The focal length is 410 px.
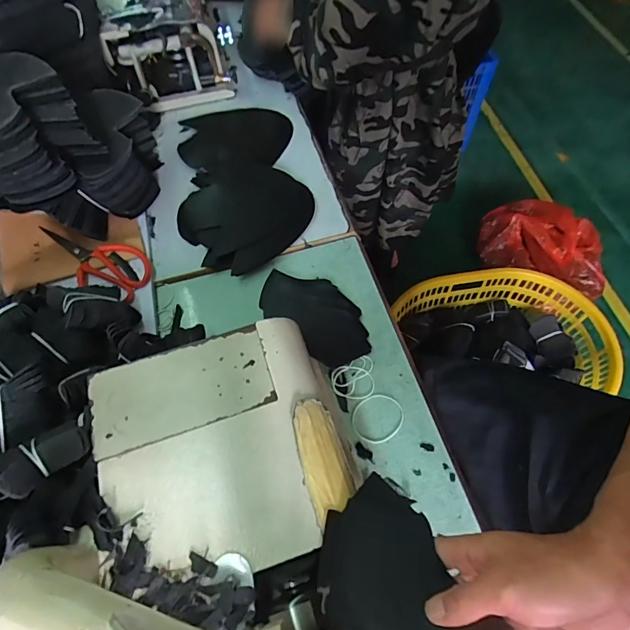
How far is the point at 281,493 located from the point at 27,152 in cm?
50.1

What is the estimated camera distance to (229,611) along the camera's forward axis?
1.043 ft

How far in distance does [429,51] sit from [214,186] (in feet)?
1.260

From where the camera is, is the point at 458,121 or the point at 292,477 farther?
the point at 458,121

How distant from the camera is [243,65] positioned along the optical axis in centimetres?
84.2

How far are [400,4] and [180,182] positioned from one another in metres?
0.431

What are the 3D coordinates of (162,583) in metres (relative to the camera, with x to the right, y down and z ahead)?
(-0.122, 0.216, 0.331)

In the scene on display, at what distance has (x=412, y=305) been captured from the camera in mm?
1166

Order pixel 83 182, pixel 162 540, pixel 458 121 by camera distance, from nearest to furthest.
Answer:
pixel 162 540 < pixel 83 182 < pixel 458 121

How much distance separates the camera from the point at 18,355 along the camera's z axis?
1.499ft

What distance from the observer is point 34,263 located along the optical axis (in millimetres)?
622

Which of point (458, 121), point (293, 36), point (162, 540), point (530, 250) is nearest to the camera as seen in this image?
point (162, 540)

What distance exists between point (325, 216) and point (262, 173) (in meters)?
0.124

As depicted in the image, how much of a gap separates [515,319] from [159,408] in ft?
3.483

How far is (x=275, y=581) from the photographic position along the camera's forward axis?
350 mm

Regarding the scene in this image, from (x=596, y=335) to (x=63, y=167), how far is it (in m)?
1.240

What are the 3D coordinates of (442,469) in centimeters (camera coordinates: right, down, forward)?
(15.4, 18.6, 49.4)

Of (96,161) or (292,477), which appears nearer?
(292,477)

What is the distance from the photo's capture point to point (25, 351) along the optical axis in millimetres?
462

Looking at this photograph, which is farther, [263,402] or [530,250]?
[530,250]

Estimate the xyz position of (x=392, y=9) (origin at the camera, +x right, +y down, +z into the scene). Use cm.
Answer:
(9.8, -38.4, 51.7)

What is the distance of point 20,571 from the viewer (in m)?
0.256

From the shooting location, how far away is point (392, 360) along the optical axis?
0.561 meters
